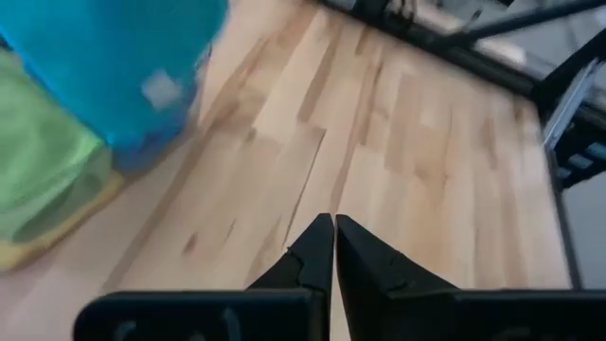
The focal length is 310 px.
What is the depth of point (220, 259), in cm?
28.5
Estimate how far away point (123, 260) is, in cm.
26.2
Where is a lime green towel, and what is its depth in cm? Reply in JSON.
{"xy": [55, 159], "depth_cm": 22.1}
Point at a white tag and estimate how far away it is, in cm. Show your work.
Pixel: (163, 91)
Edge pixels: (150, 76), (171, 102)
Size in pixels = √((171 − 150)² + (102 − 76)²) = 33 px
Real size ≈ 2.5 cm
Depth = focal length × real size / size in pixels = 310 × 2.5 / 33 = 23.5 cm
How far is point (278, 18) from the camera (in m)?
0.49
